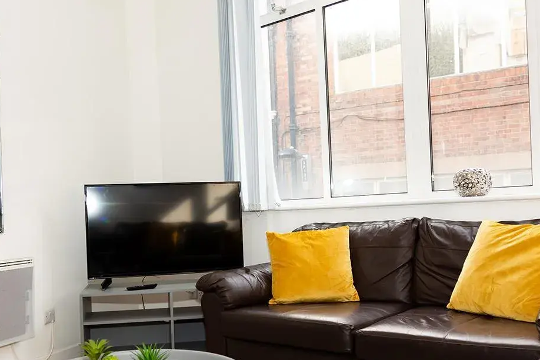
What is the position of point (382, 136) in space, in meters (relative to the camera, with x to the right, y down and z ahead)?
(0.76, -0.29, 3.98)

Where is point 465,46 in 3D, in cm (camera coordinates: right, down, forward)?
(119, -81, 366)

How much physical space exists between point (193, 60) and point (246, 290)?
88.8 inches

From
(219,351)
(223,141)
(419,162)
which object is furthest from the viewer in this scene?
(223,141)

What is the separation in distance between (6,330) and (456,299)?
2582 millimetres

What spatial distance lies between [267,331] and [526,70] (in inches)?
82.7

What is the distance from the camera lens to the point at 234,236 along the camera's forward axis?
3.99 metres

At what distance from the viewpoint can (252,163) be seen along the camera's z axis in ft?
13.9

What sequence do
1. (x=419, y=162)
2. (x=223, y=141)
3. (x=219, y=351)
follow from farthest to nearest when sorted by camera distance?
(x=223, y=141) → (x=419, y=162) → (x=219, y=351)

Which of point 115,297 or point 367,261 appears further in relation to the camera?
point 115,297

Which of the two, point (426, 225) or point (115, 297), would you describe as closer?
point (426, 225)

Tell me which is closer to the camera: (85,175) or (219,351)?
(219,351)

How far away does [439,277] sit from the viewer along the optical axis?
122 inches

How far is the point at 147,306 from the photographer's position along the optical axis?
4326mm

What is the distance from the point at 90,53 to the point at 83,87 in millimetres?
308

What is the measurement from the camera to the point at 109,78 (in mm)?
4589

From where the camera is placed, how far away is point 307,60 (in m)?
4.35

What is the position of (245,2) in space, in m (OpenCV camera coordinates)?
(-0.19, -1.30, 4.29)

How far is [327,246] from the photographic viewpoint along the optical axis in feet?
10.8

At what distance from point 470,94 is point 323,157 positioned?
1086 mm

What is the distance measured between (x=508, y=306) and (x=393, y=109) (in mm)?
1743

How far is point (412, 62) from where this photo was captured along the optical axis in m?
3.77

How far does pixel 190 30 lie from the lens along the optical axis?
4.71 m
